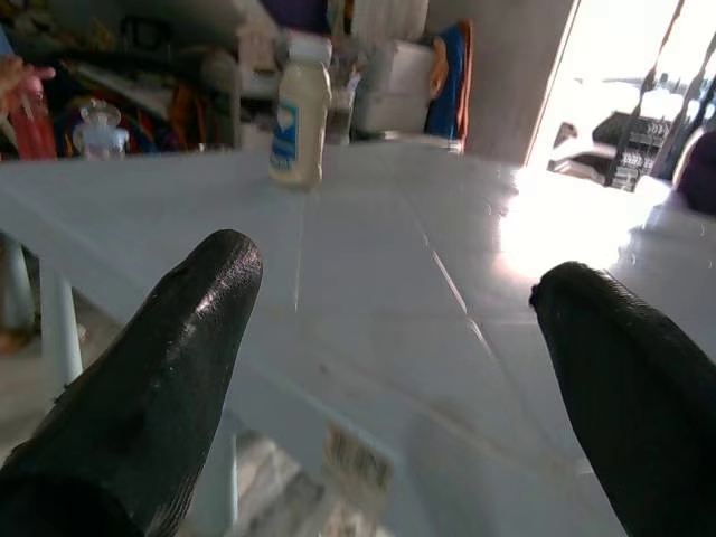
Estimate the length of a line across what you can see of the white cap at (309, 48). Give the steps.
True size ≈ 3.9 cm
Edges: (290, 44), (331, 53)
Apparent size = √((331 − 290)² + (53 − 44)²) = 42 px
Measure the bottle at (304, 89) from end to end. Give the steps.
True size ≈ 14.0 cm
Edges: (294, 186), (311, 35)
Apparent size = √((311 − 294)² + (186 − 35)²) = 152 px
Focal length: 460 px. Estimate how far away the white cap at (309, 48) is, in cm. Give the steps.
Distance = focal length × true size / apparent size = 460 × 3.9 / 42 = 42.7 cm
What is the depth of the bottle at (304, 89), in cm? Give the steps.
Distance = focal length × true size / apparent size = 460 × 14.0 / 152 = 42.4 cm
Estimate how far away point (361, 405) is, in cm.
19.8
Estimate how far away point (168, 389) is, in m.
0.064
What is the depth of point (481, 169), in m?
0.790
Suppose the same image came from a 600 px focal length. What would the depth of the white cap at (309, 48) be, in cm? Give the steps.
Distance = focal length × true size / apparent size = 600 × 3.9 / 42 = 55.7 cm
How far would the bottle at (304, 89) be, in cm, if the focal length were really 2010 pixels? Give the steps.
Distance = focal length × true size / apparent size = 2010 × 14.0 / 152 = 185.1 cm
